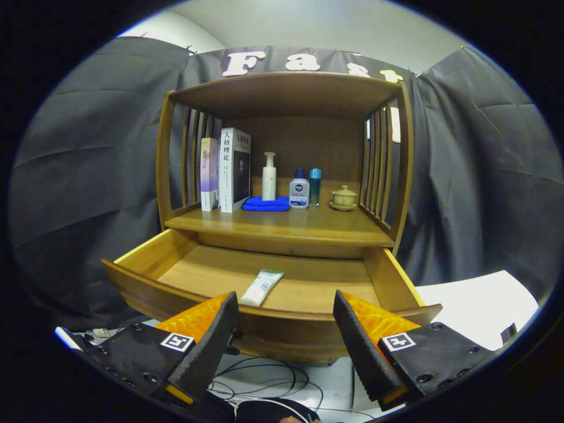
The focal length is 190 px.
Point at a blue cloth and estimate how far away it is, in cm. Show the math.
Location: (255, 204)
Endpoints: (244, 203), (289, 203)
Size in the image = 289 - 244 = 45 px
Real size ≈ 12.9 cm
Depth = focal length × real size / size in the image = 190 × 12.9 / 45 = 54.5 cm
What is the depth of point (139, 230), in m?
0.737
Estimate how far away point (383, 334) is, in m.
0.075
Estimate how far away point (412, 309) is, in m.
0.163
